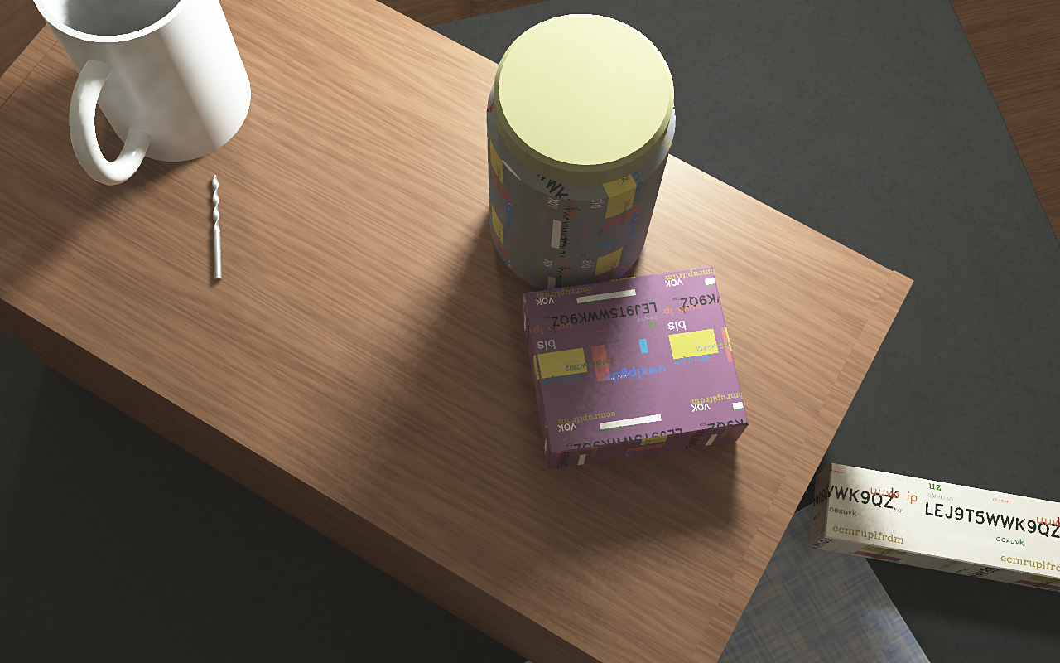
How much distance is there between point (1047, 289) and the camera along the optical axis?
0.793 m

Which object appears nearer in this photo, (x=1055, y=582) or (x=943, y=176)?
(x=1055, y=582)

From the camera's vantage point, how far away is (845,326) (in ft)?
1.811

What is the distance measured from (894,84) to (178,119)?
1.720 feet

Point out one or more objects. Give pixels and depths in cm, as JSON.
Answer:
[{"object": "box", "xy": [632, 367], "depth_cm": 51.2}, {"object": "mug", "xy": [150, 79], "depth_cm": 50.6}]

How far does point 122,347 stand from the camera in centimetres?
54.2

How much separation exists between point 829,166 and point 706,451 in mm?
359

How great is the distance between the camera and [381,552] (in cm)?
61.6

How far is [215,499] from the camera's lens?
0.735m

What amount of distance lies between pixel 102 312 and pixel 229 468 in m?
0.161

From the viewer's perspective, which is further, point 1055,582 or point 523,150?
point 1055,582

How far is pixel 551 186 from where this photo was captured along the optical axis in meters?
0.455

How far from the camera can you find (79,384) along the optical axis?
756 millimetres

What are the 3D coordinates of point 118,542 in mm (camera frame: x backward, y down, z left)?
(-725, 129, 252)

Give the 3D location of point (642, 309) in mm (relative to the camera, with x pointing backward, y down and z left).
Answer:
(-521, -10, -49)

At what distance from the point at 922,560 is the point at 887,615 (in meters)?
0.040

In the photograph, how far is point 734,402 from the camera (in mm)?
508

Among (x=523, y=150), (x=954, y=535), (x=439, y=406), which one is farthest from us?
(x=954, y=535)
